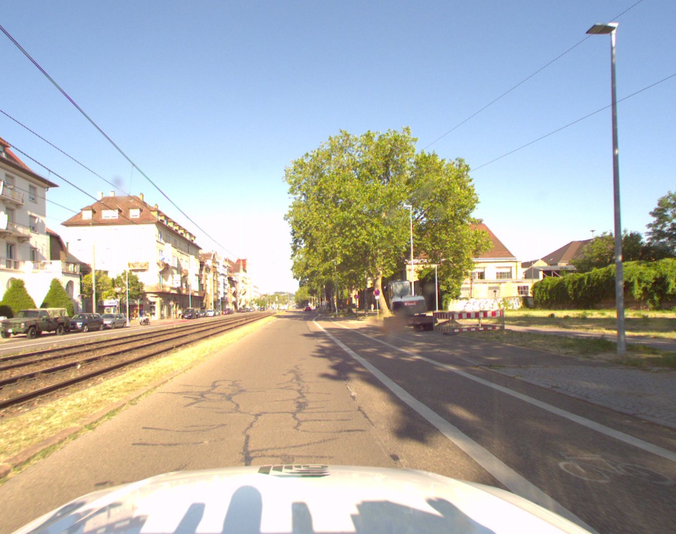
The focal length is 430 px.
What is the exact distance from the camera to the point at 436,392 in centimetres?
765

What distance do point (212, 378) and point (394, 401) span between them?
4041 mm

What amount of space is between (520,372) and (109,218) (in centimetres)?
6911

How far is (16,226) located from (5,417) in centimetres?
4533

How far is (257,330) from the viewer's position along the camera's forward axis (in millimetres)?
26304

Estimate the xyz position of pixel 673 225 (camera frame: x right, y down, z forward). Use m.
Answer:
(35.62, -4.08, 51.44)

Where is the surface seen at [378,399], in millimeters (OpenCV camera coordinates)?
(632, 2169, 7045)

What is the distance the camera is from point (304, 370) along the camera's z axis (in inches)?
393

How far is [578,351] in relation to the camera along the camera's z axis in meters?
12.9

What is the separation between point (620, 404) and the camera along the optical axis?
7072 millimetres

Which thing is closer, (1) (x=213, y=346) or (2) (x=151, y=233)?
(1) (x=213, y=346)

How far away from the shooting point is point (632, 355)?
38.8 feet

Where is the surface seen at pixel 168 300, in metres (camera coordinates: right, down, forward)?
(-29.69, 5.57, 70.84)

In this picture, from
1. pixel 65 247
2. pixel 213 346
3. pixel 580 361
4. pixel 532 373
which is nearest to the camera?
pixel 532 373

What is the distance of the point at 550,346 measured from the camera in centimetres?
1436

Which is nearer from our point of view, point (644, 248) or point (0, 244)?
point (0, 244)

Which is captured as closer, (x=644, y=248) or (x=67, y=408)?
(x=67, y=408)

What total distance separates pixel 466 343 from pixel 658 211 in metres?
47.9

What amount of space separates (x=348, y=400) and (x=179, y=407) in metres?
2.67

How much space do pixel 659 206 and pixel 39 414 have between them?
6109 cm

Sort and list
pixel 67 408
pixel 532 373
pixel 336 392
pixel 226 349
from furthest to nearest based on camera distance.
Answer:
1. pixel 226 349
2. pixel 532 373
3. pixel 336 392
4. pixel 67 408

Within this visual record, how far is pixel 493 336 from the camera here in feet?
59.8

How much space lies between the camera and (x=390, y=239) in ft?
118
